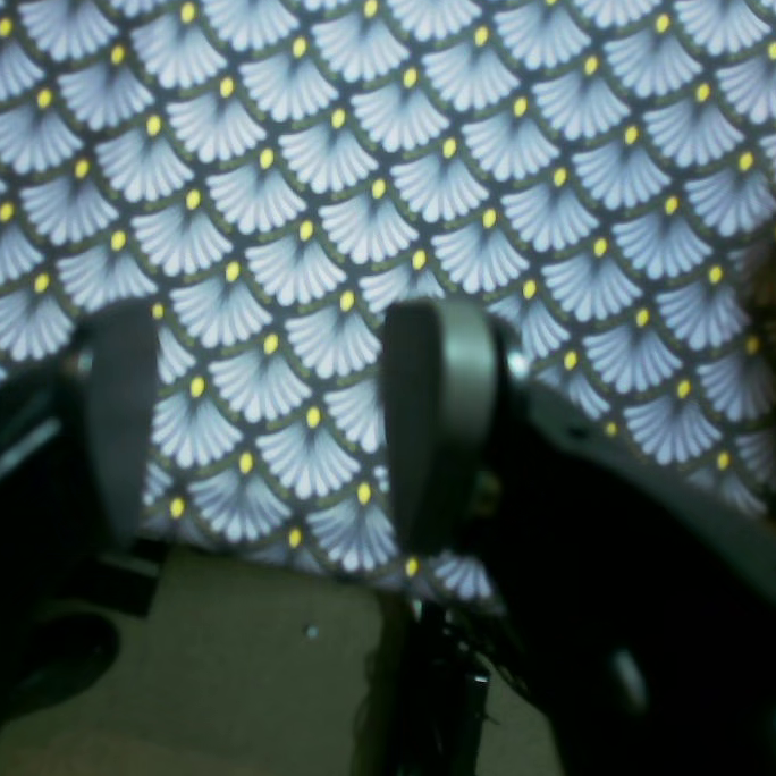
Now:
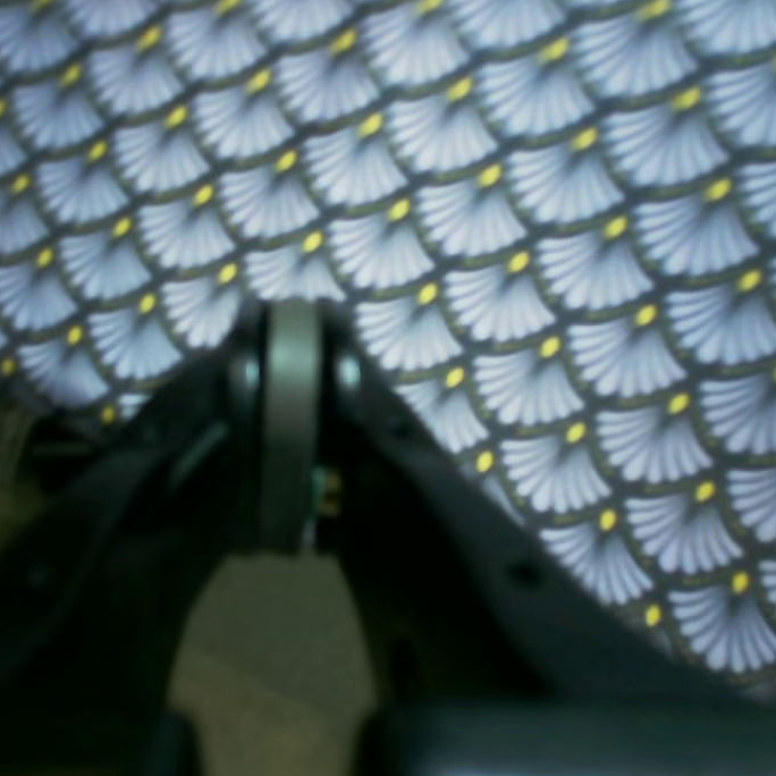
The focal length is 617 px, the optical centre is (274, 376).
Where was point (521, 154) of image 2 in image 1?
[287, 138]
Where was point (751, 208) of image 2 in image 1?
[475, 159]
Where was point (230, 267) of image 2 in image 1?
[43, 277]
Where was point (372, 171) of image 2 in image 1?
[161, 169]
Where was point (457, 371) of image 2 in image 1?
[272, 338]
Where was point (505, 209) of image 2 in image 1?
[283, 186]
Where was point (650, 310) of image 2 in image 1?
[421, 254]
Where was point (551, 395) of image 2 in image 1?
[357, 343]
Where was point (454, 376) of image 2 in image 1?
[270, 342]
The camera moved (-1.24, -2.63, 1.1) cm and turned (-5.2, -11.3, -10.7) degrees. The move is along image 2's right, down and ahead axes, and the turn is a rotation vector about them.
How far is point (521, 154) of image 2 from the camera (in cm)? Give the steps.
Match in image 1: (287, 138)
Lens distortion: small
Corrected for the turn = (287, 138) rotated by (5.2, 11.3, 10.7) degrees = (467, 81)
Disparity in y = 81 - 154 = -73 px
Pixels from centre = 81 - 376 = -295 px
Depth = (focal length * move down - pixels from centre * move ahead) / disparity = (617 * (-2.63) - (-295) * 1.1) / (-73) = (-1622.71 - (-324.5)) / (-73) = -1298.21 / (-73) = 17.8 cm
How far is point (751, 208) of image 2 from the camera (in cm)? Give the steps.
Match in image 1: (475, 159)
Lens distortion: small
Corrected for the turn = (475, 159) rotated by (5.2, 11.3, 10.7) degrees = (680, 128)
Disparity in y = 128 - 208 = -80 px
Pixels from centre = 128 - 376 = -248 px
Depth = (focal length * move down - pixels from centre * move ahead) / disparity = (617 * (-2.63) - (-248) * 1.1) / (-80) = (-1622.71 - (-272.8)) / (-80) = -1349.91 / (-80) = 16.9 cm
